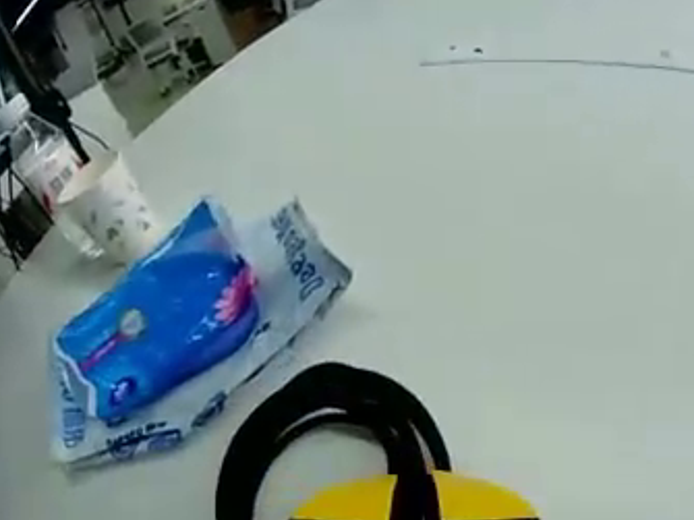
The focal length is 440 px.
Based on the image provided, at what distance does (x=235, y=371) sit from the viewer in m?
0.22

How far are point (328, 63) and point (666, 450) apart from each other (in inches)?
21.57

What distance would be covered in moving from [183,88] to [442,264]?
4.54m

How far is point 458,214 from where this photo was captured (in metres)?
0.25

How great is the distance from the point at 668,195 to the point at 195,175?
1.333ft

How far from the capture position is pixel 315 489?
163 mm

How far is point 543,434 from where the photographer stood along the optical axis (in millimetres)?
147

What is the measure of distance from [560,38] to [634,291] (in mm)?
354

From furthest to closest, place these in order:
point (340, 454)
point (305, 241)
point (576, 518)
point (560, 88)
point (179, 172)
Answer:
point (179, 172)
point (560, 88)
point (305, 241)
point (340, 454)
point (576, 518)

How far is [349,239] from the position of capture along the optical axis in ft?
0.88

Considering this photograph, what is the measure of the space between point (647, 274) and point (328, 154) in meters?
0.26

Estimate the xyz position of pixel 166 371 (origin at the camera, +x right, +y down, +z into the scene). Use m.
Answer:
(-0.101, 0.060, 0.222)

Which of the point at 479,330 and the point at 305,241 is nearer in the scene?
the point at 479,330

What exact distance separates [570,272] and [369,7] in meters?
0.73

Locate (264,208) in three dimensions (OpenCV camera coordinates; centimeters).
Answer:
(-6.3, -3.9, 32.7)

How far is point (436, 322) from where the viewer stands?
20.2cm

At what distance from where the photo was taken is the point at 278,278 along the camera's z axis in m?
0.24

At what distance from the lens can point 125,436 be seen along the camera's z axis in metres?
0.21

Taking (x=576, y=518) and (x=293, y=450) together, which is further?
(x=293, y=450)

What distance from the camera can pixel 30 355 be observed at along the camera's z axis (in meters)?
0.32

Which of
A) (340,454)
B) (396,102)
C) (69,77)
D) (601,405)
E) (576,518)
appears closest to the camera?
(576,518)

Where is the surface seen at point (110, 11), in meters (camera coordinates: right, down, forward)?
(-2.822, -2.865, 3.934)

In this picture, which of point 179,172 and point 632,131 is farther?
point 179,172
